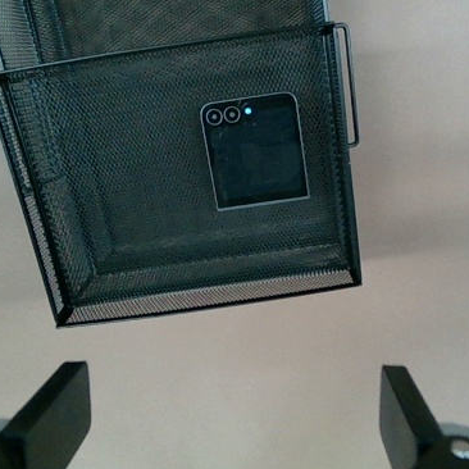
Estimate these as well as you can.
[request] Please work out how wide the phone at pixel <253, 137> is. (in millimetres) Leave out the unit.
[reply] 71
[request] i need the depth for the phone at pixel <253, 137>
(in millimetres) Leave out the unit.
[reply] 365
